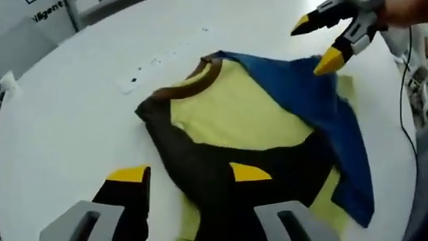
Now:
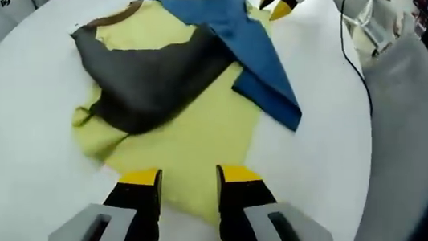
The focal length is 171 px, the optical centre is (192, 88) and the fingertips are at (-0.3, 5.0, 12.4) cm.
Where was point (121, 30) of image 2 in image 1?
[205, 111]
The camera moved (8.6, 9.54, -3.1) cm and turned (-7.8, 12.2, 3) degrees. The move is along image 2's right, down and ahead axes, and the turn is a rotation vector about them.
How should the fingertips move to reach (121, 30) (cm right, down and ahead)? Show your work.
Same point in image 1: (205, 111)
Lens distortion: too large to triangulate
Estimated depth ≈ 25.8 cm
Right of the camera ≈ -11.9 cm
Down from the camera ≈ -9.7 cm
Offset = (right, down, depth) − fingertips = (-11.9, -9.7, 25.8) − (-0.3, 5.0, 12.4) = (-11.6, -14.7, 13.4) cm
Would closing now pinch that exact spot? no
